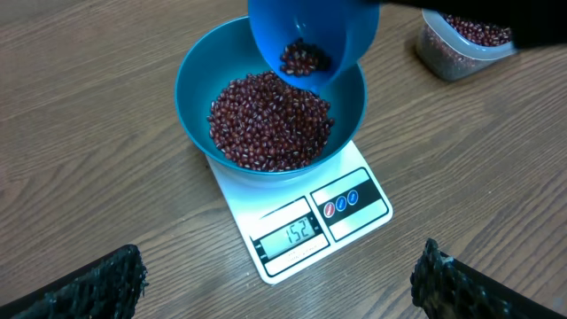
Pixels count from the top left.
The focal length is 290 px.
Query: The bowl seen at column 223, row 57, left or right of the fingertips, and how much in centimetres?
Result: left by 6.2 cm
Query: how far r the fingers from the white scale seen at column 304, row 213
I need it in centimetres.
Result: roughly 19.7 cm
Query: The bowl seen at column 223, row 57: how far in front of the fingers, along the direction the hand points in centimetres?
Result: roughly 23.9 cm
